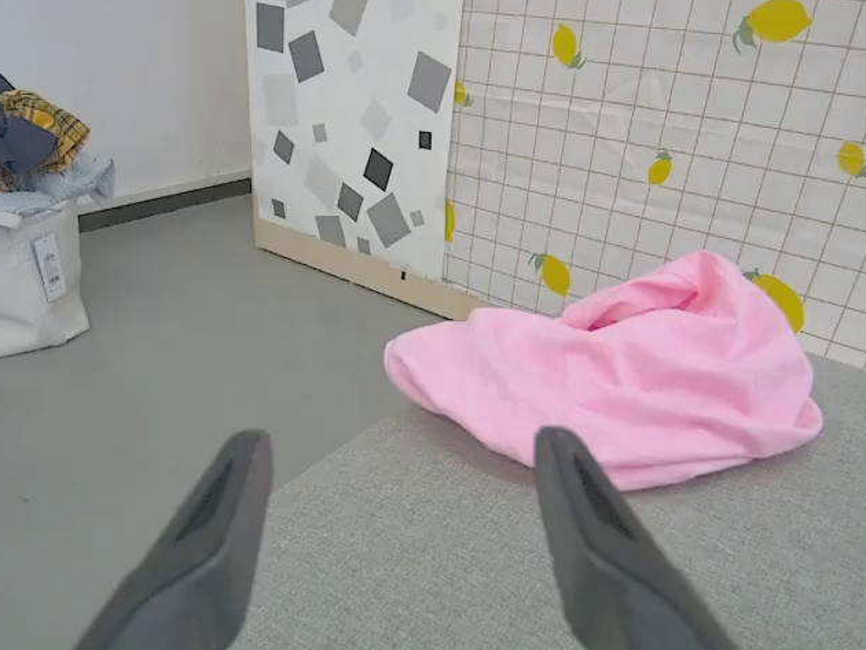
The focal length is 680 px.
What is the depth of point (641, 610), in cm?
8.3
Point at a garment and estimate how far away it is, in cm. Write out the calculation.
Pixel: (612, 373)
Edge pixels: (463, 427), (795, 339)
Size in the image = sqrt((795 - 463)**2 + (427 - 339)**2) = 343 px
Actual size ~ 18.5 cm
Distance = focal length * actual size / size in the image = 680 * 18.5 / 343 = 36.7 cm
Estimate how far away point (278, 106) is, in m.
1.42
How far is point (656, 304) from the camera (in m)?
0.39
